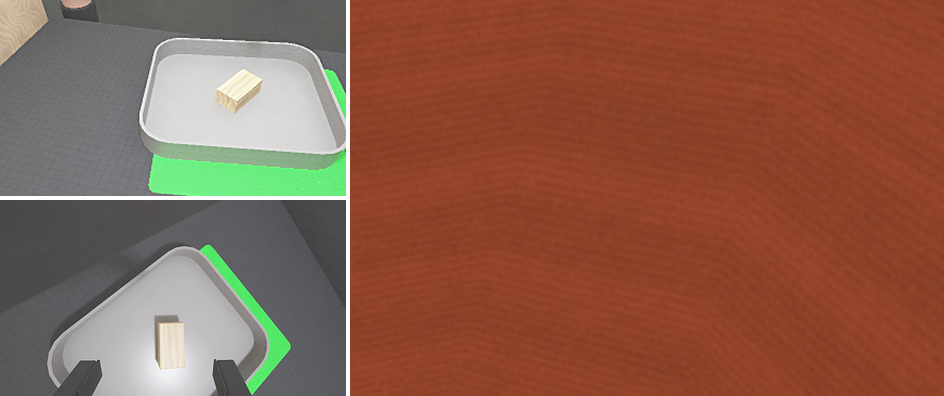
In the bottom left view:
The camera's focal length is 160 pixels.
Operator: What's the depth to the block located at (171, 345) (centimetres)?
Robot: 28.0 cm
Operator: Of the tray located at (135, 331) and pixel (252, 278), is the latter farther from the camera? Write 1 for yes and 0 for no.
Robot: 1
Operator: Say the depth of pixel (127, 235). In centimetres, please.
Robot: 109.8 cm
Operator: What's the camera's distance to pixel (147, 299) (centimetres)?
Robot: 31.1 cm
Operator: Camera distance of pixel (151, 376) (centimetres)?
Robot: 29.9 cm
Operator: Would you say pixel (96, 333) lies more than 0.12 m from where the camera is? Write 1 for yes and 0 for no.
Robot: 1
